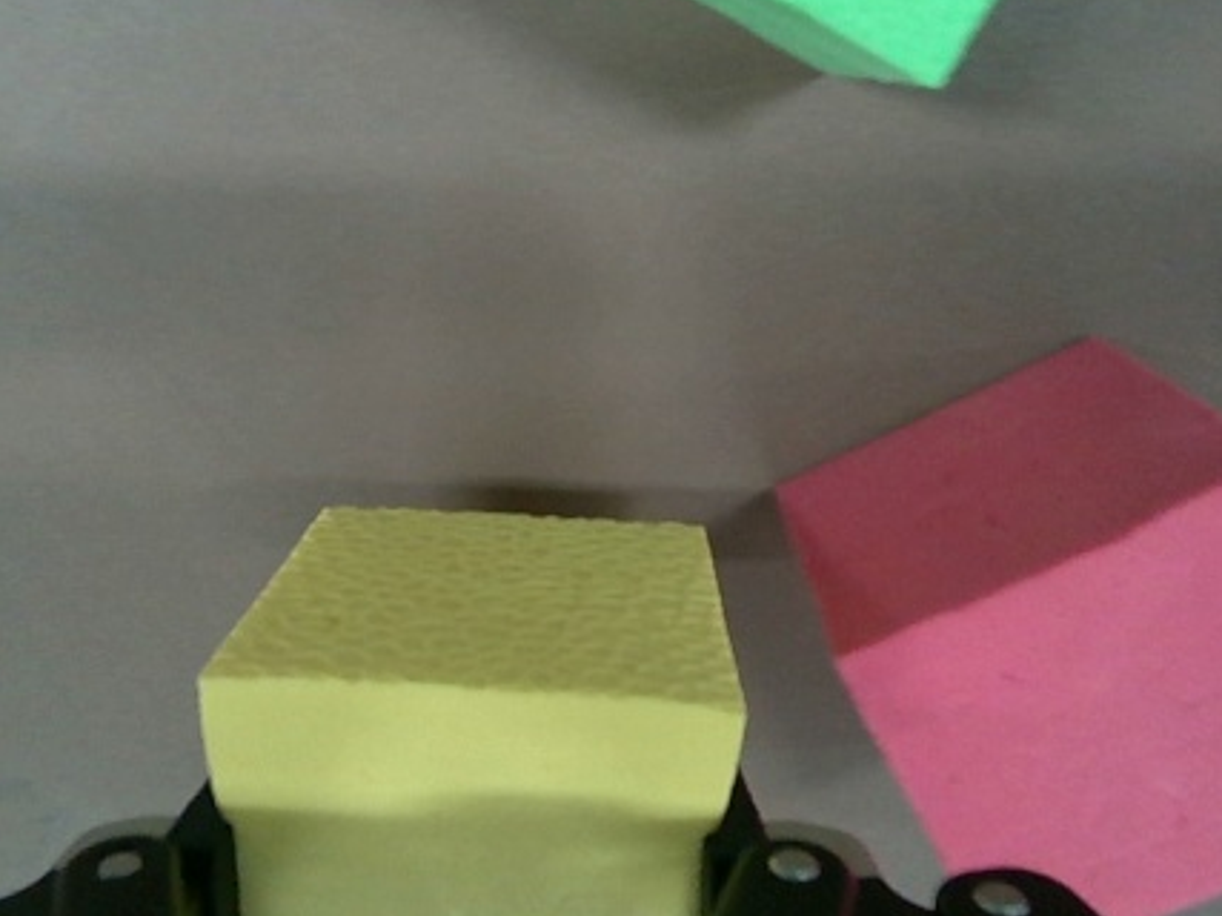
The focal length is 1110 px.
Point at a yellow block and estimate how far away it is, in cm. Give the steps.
Position in the image: (473, 717)
Edges: (216, 784), (728, 784)
Apparent size = 728 - 216 = 512 px
Physical size: about 5.9 cm
Distance from the camera = focal length * physical size / apparent size = 1110 * 5.9 / 512 = 12.8 cm
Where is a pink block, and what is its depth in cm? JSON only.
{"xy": [1108, 674], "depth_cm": 14.1}
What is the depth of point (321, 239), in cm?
19.1
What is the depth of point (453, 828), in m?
0.128
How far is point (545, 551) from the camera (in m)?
0.162
